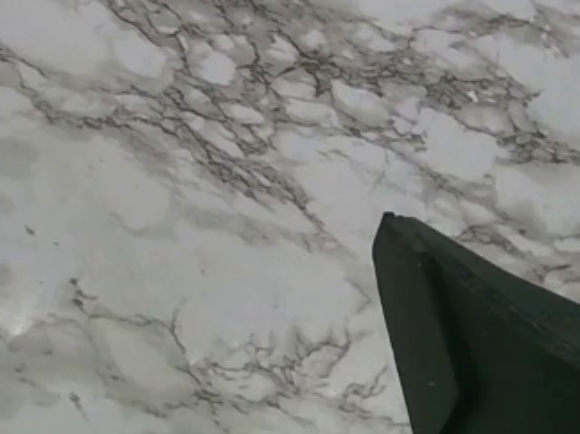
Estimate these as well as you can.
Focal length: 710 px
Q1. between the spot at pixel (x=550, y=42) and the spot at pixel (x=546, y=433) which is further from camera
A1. spot at pixel (x=550, y=42)

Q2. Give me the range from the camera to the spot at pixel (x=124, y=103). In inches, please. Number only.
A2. 15

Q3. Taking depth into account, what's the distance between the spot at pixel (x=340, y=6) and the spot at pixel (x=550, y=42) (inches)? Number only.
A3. 6

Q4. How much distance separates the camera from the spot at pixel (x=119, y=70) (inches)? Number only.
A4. 15

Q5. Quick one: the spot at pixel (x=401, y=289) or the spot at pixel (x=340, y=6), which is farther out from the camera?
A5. spot at pixel (x=340, y=6)

